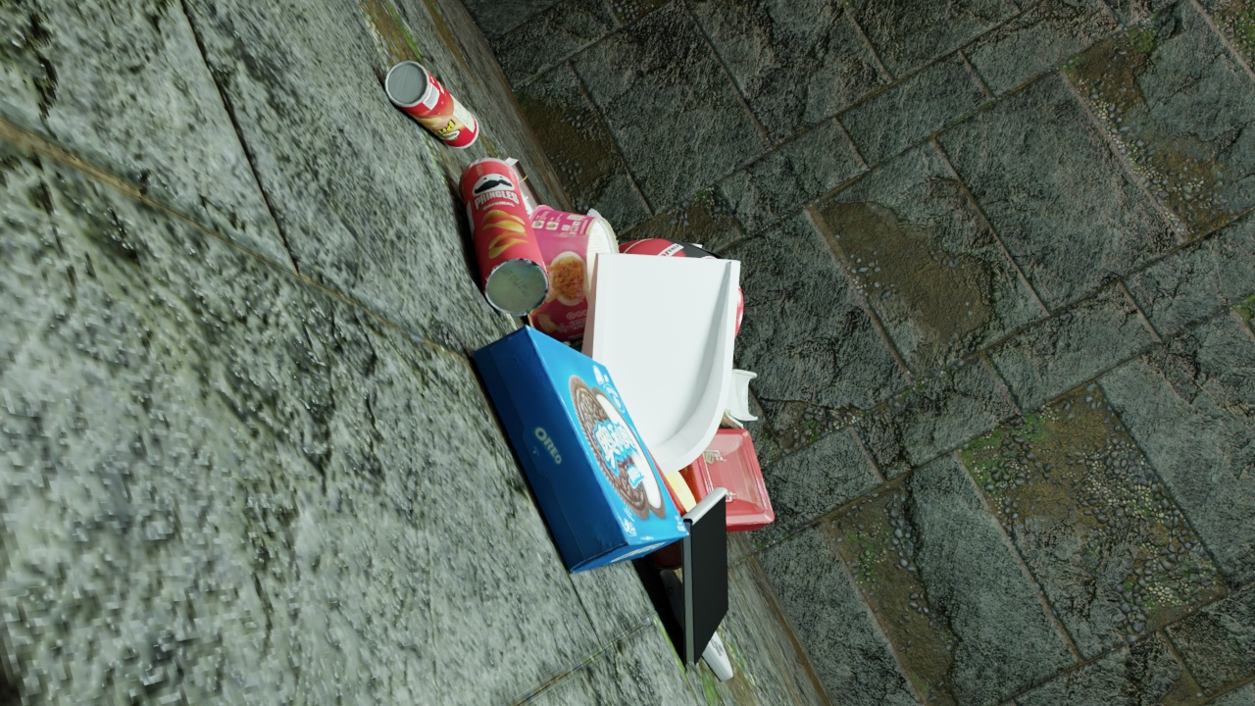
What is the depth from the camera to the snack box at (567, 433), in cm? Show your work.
Opposite edges: (527, 325), (631, 559)
True span across the view ≈ 22.9 cm
Span in the image = √((631 − 527)² + (559 − 325)²) = 256 px
Focal length ≈ 900 px
Depth = focal length × true span / span in the image = 900 × 22.9 / 256 = 80.5 cm
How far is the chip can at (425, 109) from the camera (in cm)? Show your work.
Opposite edges: (390, 68), (469, 145)
True span across the view ≈ 13.2 cm
Span in the image = √((469 − 390)² + (145 − 68)²) = 110 px
Depth = focal length × true span / span in the image = 900 × 13.2 / 110 = 108.0 cm
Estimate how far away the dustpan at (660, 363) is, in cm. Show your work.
Opposite edges: (666, 257), (667, 473)
True span across the view ≈ 25.7 cm
Span in the image = √((667 − 666)² + (473 − 257)²) = 216 px
Depth = focal length × true span / span in the image = 900 × 25.7 / 216 = 107.1 cm
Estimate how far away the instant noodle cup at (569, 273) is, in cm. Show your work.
Opposite edges: (569, 212), (568, 342)
True span across the view ≈ 15.9 cm
Span in the image = √((569 − 568)² + (342 − 212)²) = 130 px
Depth = focal length × true span / span in the image = 900 × 15.9 / 130 = 110.1 cm
